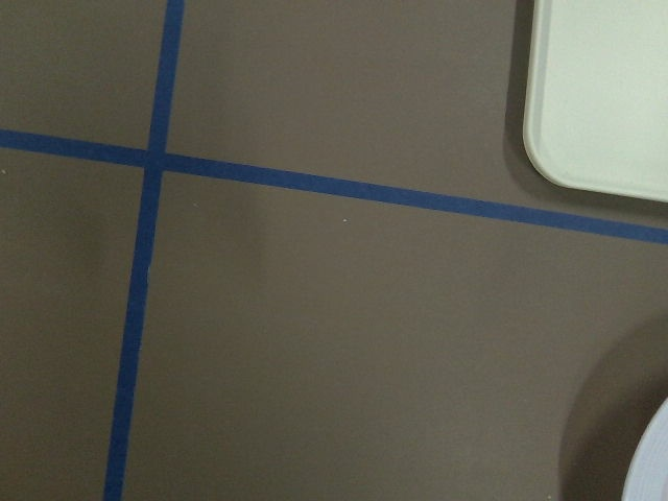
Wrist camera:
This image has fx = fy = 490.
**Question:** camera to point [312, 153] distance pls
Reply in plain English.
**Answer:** 28.9cm or so.

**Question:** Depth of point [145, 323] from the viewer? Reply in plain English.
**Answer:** Close to 27.4cm.

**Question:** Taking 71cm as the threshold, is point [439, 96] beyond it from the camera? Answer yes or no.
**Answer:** No.

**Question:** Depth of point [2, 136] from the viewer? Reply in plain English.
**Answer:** Its depth is about 26.7cm.

